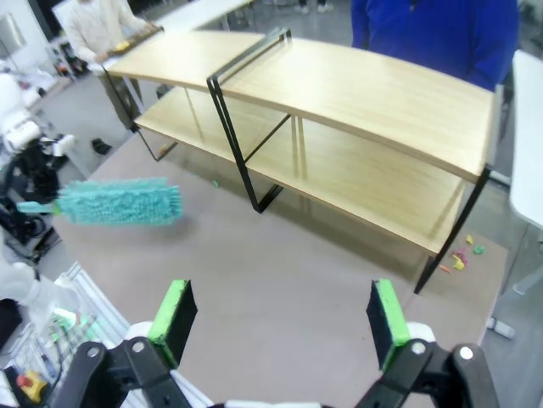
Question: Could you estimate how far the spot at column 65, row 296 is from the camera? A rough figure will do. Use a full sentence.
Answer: Judging by eye, the spot at column 65, row 296 is 0.76 metres from the camera.

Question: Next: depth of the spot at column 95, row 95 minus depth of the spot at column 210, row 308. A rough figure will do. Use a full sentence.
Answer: Along the optical axis, the spot at column 95, row 95 is offset behind the spot at column 210, row 308 by 2.24 metres.

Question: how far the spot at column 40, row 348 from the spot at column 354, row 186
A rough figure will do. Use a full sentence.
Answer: Taking depth into account, the spot at column 40, row 348 and the spot at column 354, row 186 are 1.05 metres apart.

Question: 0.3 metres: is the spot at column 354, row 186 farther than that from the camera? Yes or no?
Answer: yes

